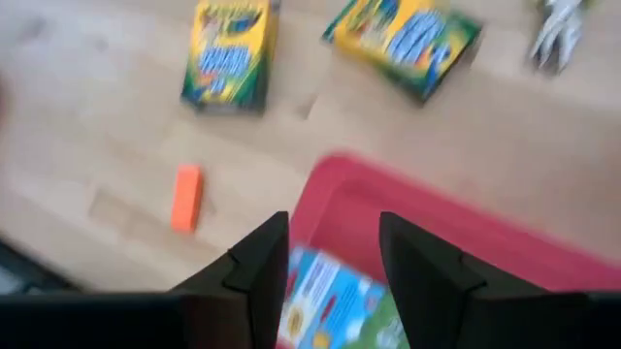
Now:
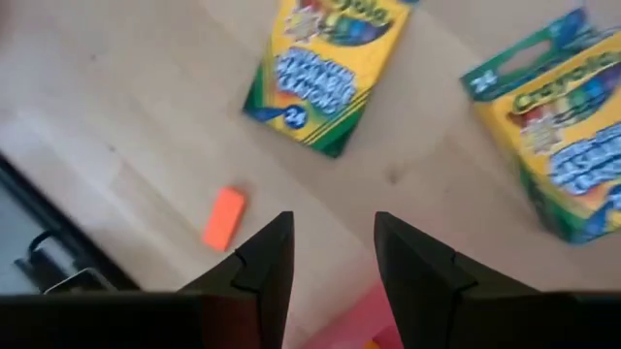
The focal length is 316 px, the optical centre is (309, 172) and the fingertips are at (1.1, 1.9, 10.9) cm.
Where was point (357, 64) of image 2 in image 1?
[248, 41]
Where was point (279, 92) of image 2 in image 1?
[203, 76]
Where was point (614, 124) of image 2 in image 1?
[409, 18]
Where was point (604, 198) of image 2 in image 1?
[428, 59]
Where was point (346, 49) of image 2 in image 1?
[239, 36]
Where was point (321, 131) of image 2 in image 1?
[236, 87]
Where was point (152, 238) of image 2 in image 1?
[130, 249]
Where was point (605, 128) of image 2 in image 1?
[407, 21]
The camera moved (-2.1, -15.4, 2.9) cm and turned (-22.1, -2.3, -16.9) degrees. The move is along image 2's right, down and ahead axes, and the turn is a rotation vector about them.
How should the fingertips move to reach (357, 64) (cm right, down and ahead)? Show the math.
Same point in image 1: (248, 41)
Lens distortion: small
Without the rotation = (248, 41) rotated by (22.1, 2.3, 16.9) degrees = (319, -153)
Shift in y = -153 - 64 = -217 px
Pixels from centre = -153 - 172 = -325 px
Depth = (focal length * move down - pixels from centre * move ahead) / shift = (316 * (-15.4) - (-325) * 2.9) / (-217) = (-4866.4 - (-942.5)) / (-217) = -3923.9 / (-217) = 18.1 cm
Right of the camera = (x - centre x) * depth / focal length = (357 - 309) * 18.1 / 316 = 2.7 cm
Down from the camera = (y - centre y) * depth / focal length = (64 - 172) * 18.1 / 316 = -6.2 cm
Offset = (right, down, depth) - fingertips = (2.7, -6.2, 18.1) - (1.1, 1.9, 10.9) = (1.6, -8.1, 7.2) cm
Is that point where the fingertips would close? no
